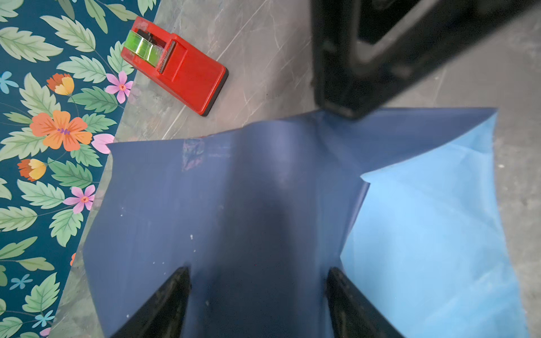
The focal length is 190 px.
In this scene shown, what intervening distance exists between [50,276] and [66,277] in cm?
2.6

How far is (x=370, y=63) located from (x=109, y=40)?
0.541 metres

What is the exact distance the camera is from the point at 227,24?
0.257 meters

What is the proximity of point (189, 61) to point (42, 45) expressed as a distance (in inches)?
13.82

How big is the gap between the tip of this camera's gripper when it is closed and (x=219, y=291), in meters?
0.021

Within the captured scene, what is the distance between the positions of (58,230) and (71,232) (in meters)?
0.022

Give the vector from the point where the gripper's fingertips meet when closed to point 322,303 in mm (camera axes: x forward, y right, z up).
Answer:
(-4, 31, -9)

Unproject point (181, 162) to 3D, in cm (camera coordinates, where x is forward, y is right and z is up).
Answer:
(12.3, -5.1, 0.5)

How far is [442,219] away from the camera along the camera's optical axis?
0.104 metres

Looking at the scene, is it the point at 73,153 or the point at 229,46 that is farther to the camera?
the point at 73,153

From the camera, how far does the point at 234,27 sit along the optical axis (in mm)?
247

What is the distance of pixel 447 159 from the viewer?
4.22 inches

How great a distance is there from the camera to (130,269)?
5.00 inches

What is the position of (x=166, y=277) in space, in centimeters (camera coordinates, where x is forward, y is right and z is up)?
(10.8, -5.4, -5.7)

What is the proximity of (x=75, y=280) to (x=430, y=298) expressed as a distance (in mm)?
553

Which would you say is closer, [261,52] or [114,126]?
[261,52]

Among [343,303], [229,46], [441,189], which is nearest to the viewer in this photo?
[343,303]

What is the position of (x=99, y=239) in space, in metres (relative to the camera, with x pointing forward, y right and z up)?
(0.154, -0.131, -0.052)

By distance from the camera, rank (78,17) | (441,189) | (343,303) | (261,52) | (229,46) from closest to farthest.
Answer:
1. (343,303)
2. (441,189)
3. (261,52)
4. (229,46)
5. (78,17)

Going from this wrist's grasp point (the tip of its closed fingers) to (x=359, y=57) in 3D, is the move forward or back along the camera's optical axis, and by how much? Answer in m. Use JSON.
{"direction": "back", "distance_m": 0.049}

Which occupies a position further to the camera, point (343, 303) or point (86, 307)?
point (86, 307)

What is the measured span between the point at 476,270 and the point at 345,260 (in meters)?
0.060

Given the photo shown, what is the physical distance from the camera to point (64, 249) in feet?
1.354

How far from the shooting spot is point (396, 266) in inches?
4.23

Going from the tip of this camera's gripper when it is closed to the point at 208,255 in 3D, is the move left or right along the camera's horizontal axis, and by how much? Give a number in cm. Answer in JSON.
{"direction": "left", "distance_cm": 2.7}

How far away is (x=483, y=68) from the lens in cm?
10.7

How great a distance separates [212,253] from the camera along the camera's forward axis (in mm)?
99
